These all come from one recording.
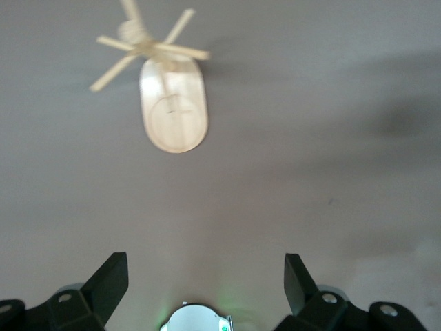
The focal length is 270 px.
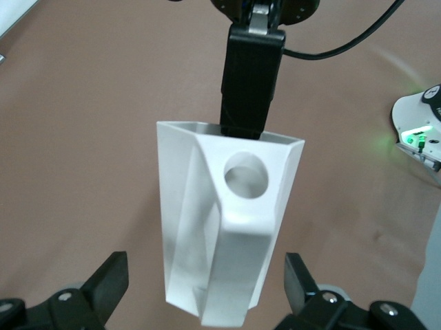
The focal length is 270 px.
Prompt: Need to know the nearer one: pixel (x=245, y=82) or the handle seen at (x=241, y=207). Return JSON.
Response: {"value": "handle seen at (x=241, y=207)"}

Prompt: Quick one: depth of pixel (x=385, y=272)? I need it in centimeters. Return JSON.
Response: {"value_cm": 70.2}

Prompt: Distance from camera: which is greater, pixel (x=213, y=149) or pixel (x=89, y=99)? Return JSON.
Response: {"value": "pixel (x=89, y=99)"}

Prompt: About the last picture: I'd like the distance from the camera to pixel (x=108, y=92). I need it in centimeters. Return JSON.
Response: {"value_cm": 62.4}

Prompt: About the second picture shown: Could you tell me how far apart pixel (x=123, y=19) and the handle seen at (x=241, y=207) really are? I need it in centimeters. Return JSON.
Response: {"value_cm": 70.7}

